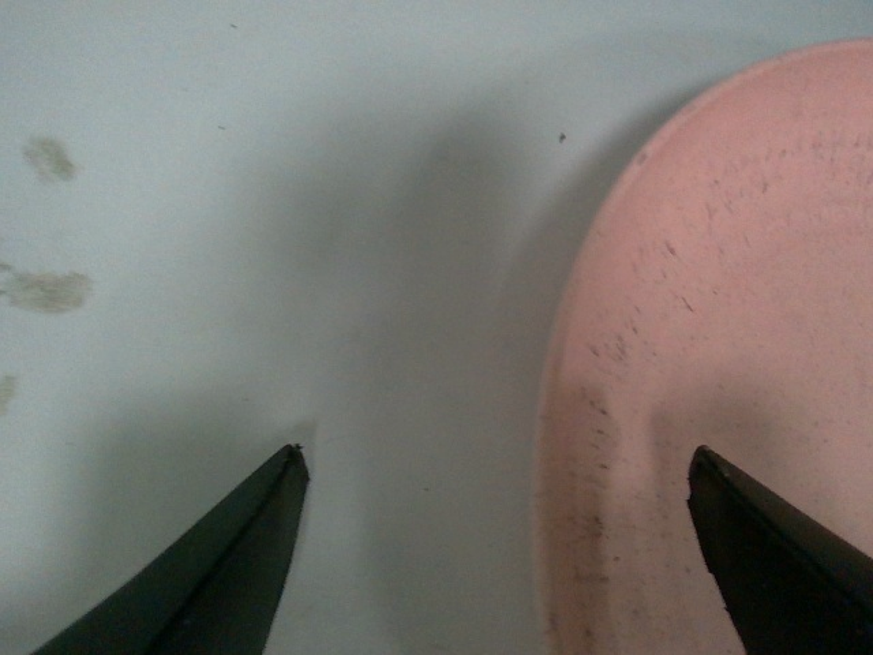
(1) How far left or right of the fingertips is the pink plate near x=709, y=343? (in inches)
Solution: To be in line with the pink plate near x=709, y=343, the fingertips should slide 2.2in to the right.
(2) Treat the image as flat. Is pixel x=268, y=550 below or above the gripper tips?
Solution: In the image, pixel x=268, y=550 is below the gripper tips.
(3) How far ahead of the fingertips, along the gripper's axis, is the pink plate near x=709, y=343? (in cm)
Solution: The forward distance from the fingertips along the gripper's pointing direction to the pink plate near x=709, y=343 is 3.2cm.
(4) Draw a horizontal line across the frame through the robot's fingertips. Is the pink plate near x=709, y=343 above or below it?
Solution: In the frame, the pink plate near x=709, y=343 is above the robot's fingertips.
